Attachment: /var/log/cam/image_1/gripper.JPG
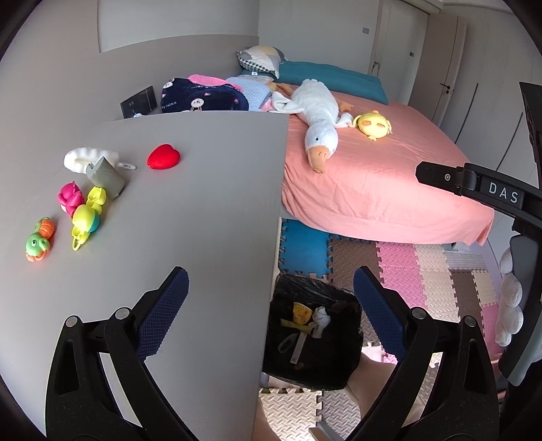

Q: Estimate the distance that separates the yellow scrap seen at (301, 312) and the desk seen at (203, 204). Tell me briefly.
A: Just about 719 mm.
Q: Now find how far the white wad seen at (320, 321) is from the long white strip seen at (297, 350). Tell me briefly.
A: About 155 mm.
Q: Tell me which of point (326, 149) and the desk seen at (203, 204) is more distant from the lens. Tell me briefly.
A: It's point (326, 149).
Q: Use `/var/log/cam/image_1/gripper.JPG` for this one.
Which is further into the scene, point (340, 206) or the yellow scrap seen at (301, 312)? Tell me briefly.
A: Farther: point (340, 206)
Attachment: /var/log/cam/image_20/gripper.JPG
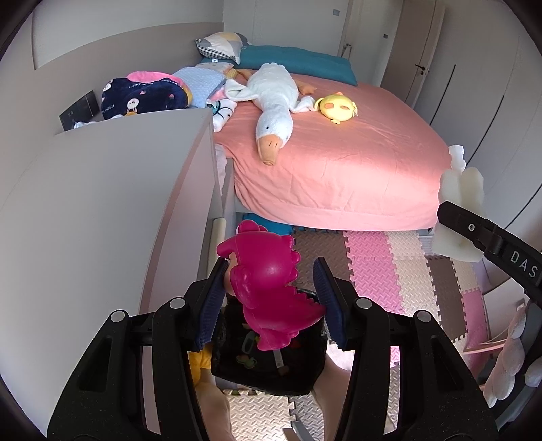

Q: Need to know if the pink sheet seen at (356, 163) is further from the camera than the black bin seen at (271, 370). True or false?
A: True
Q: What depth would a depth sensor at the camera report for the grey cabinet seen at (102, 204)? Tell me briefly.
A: 183 mm or so.
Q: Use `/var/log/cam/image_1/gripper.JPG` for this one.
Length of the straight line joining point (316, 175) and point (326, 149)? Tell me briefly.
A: Estimated: 119 mm.
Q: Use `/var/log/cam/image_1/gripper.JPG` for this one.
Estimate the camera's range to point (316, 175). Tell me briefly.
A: Around 827 mm.
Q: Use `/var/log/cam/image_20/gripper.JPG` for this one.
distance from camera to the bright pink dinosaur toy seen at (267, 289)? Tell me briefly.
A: Approximately 91 mm.
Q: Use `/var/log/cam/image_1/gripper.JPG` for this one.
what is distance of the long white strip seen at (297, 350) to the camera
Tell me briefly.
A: It's roughly 697 mm from the lens.
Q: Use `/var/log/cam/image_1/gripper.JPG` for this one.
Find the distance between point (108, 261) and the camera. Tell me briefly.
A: Around 163 mm.
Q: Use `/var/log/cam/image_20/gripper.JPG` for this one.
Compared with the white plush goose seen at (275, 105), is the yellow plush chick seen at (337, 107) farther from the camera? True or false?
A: True
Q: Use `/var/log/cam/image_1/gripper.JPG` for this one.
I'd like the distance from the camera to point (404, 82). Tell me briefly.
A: Maybe 2859 mm.
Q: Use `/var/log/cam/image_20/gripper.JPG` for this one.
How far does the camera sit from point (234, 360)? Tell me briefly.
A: It's 634 mm away.
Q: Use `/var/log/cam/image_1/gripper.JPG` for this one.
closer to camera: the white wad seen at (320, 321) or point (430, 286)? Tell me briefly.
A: The white wad seen at (320, 321) is the nearer one.
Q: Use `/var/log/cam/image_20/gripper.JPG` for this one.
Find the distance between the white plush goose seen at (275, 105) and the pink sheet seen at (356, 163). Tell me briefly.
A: I get 409 mm.
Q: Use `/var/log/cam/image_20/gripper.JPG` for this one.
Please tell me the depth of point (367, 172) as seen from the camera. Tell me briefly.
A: Roughly 803 mm from the viewpoint.
